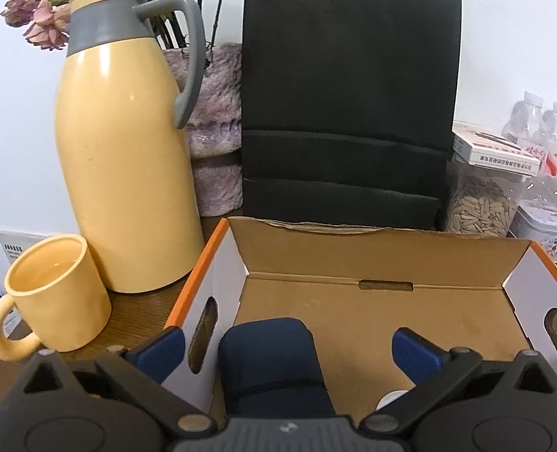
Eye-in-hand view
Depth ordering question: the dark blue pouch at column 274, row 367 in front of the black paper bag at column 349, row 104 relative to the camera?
Yes

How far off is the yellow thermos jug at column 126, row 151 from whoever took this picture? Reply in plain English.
25.0 centimetres, roughly.

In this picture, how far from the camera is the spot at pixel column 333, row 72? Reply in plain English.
Roughly 32.9 centimetres from the viewpoint.

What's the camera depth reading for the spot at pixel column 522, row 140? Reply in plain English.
It's roughly 35.8 centimetres from the lens.

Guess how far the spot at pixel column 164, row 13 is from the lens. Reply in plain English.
About 22.2 centimetres.

